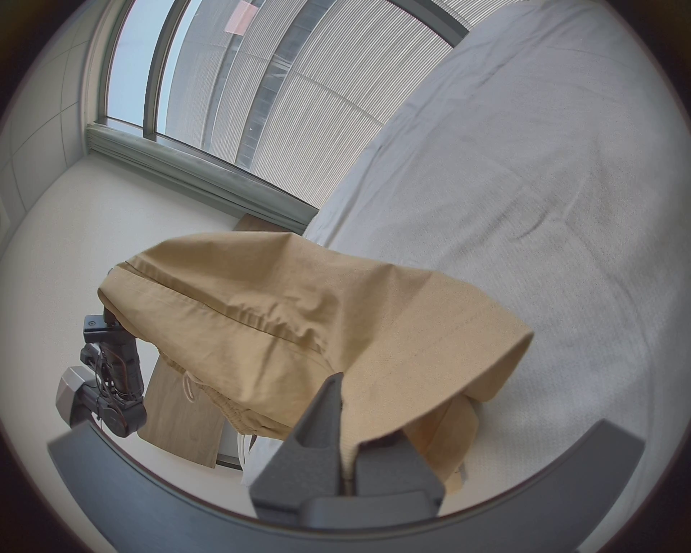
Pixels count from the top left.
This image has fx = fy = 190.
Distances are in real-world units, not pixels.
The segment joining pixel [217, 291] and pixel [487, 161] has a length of 311 mm.
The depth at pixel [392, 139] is 489 mm.
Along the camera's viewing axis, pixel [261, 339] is 145 mm out.
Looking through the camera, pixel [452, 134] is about 226 mm away.
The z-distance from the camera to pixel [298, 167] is 1132 mm.
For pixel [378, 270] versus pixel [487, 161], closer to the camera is pixel [378, 270].
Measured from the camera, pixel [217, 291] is 151 mm away.
